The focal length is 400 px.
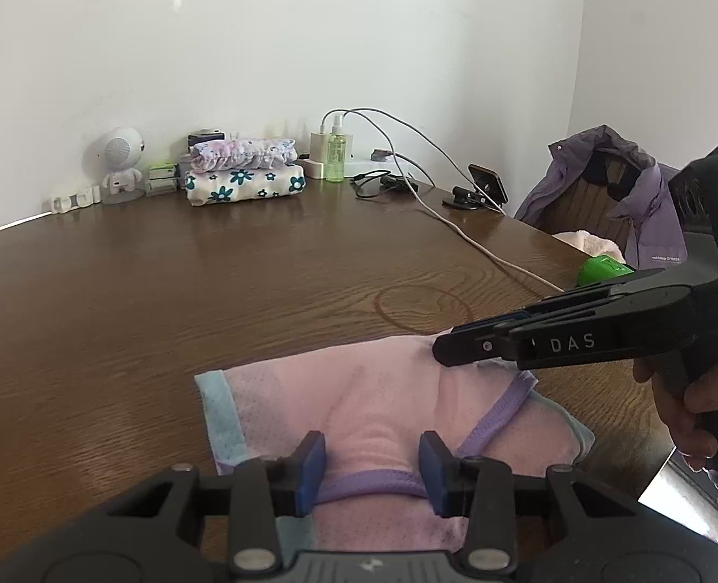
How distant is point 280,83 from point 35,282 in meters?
0.60

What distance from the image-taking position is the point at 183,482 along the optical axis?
78 mm

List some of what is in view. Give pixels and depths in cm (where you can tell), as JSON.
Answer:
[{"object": "brown wooden table", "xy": [213, 294], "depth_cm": 30.8}, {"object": "purple jacket", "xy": [641, 198], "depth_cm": 70.5}, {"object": "pink mesh garment", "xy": [373, 390]}]

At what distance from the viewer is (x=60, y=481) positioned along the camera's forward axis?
136 mm

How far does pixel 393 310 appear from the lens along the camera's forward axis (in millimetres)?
302

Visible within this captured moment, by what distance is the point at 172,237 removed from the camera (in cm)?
42.5

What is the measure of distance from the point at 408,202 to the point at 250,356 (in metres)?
0.45

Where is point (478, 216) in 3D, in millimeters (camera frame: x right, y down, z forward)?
(182, -119, 589)

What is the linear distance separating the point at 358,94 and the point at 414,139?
0.19 meters

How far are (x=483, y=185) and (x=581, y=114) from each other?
85.2cm

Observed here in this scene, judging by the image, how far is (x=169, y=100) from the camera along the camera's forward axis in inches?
24.66

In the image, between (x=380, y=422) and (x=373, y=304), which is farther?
(x=373, y=304)

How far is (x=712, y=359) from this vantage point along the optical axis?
12.9 cm

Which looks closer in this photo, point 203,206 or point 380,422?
point 380,422

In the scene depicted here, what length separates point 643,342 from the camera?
123 millimetres

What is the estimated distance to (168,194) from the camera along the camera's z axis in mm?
623

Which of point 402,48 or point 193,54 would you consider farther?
point 402,48

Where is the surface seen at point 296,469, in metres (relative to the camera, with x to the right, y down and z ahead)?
(-0.017, 0.047, 0.098)
